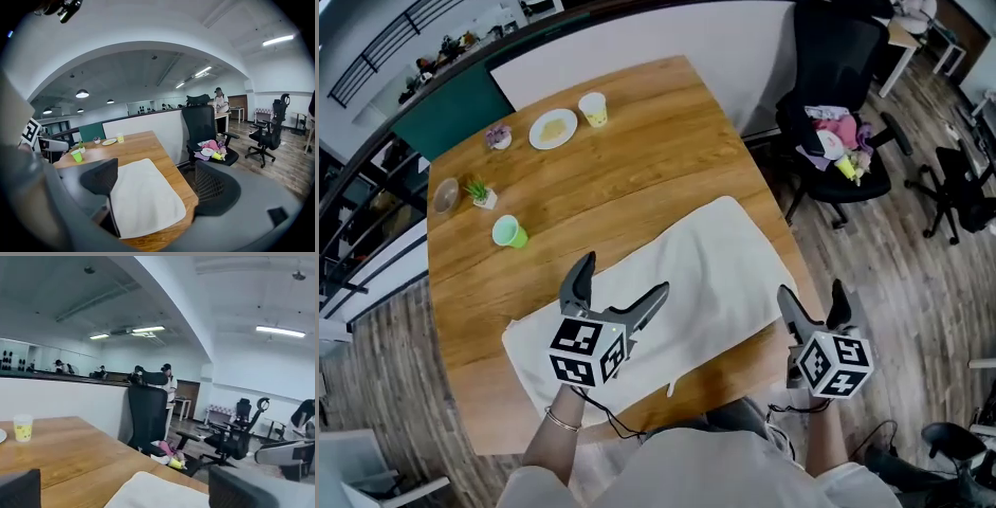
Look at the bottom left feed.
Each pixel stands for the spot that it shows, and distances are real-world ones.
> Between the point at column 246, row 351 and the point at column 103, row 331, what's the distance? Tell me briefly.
Roughly 5.34 m.
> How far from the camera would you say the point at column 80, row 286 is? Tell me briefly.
Its depth is about 3.11 m.
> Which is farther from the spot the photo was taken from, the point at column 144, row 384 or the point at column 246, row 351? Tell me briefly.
Farther: the point at column 246, row 351
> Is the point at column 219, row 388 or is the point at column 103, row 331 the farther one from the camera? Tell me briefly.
The point at column 103, row 331 is further.
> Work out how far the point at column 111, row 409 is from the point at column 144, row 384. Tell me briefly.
Straight line: 0.40 m.
